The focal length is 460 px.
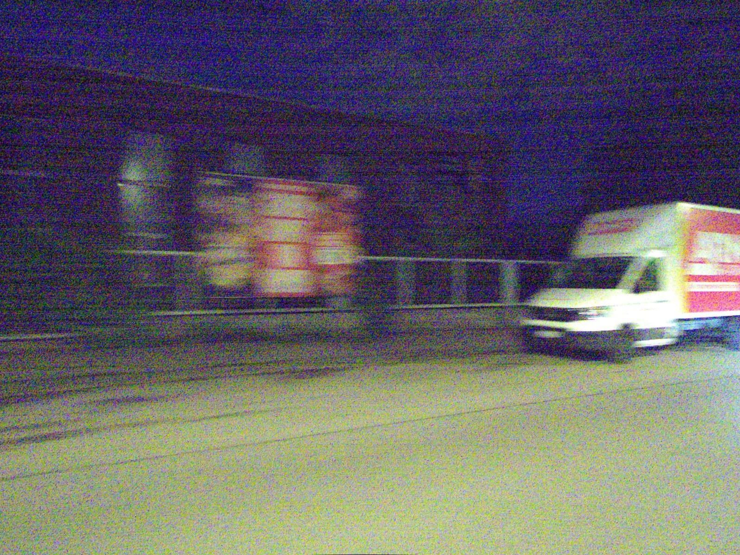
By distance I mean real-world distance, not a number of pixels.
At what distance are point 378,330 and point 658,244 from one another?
6.33m

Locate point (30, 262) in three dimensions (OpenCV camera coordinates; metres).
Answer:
(-6.03, -0.27, 8.04)

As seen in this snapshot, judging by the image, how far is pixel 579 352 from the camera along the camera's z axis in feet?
31.6

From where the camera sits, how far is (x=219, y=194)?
31.8 feet

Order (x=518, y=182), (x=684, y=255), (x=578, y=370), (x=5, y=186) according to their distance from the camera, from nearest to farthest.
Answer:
1. (x=578, y=370)
2. (x=684, y=255)
3. (x=5, y=186)
4. (x=518, y=182)

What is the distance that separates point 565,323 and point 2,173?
15.8m

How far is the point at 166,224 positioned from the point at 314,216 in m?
7.17

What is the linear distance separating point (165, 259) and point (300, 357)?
929cm

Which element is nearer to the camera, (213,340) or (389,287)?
(213,340)

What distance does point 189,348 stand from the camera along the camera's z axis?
836 centimetres

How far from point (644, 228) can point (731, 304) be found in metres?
3.42

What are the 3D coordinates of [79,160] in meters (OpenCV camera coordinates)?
(-9.02, -3.49, 14.08)

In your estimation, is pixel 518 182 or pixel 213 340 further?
pixel 518 182

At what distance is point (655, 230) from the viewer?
962 centimetres

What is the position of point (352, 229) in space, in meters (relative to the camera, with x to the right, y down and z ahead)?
(-0.42, -1.13, 11.05)

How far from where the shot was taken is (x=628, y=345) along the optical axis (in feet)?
29.6

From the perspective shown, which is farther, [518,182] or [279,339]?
[518,182]

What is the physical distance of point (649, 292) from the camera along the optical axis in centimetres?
939

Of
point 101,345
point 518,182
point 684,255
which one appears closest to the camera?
point 101,345

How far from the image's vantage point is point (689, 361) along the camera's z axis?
879 cm

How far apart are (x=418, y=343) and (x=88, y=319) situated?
6.54 metres

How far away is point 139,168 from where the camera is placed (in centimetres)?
1498

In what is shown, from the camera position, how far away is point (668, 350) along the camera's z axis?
1016 centimetres
